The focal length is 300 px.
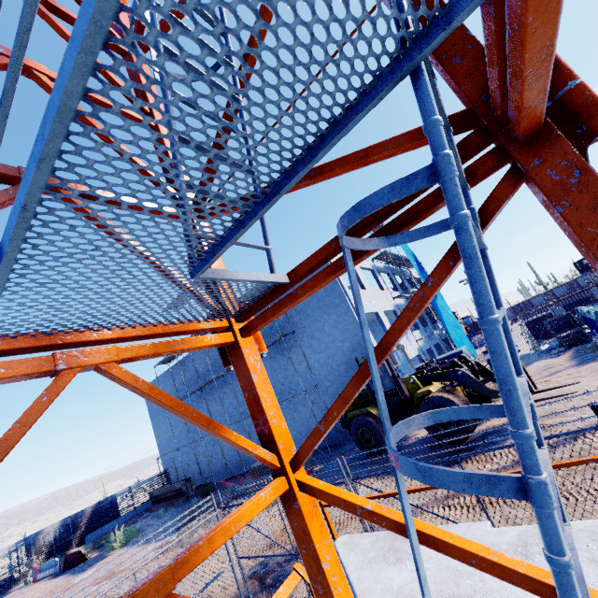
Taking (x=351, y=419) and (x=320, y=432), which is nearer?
(x=320, y=432)

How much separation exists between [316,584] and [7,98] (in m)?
3.11

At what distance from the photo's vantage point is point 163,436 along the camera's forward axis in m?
32.1

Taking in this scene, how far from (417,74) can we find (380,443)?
14.9 metres

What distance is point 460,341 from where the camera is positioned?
95.1 ft

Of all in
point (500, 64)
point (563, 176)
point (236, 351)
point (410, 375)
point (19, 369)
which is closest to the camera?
point (500, 64)

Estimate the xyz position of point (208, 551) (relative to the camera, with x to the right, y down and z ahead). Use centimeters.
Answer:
(-50, 139, 165)

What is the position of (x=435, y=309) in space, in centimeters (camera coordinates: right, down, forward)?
(1287, 101, 2811)

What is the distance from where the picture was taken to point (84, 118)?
8.52 ft

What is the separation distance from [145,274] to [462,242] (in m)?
1.35

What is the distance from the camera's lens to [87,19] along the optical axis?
0.56m

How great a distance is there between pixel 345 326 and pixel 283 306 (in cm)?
1750

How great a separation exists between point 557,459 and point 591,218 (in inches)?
369

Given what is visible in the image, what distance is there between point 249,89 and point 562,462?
11.2 feet

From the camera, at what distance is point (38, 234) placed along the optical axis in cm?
99

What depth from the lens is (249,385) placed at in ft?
8.05

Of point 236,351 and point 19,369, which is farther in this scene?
point 236,351

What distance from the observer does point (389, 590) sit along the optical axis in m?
2.54

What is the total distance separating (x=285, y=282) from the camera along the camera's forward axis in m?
2.22

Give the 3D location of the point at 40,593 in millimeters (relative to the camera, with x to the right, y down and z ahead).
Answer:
(-14311, 16330, 16562)

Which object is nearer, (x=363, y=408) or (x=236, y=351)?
(x=236, y=351)

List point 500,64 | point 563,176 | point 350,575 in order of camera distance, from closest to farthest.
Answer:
point 500,64 < point 563,176 < point 350,575

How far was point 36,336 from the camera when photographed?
1563 mm
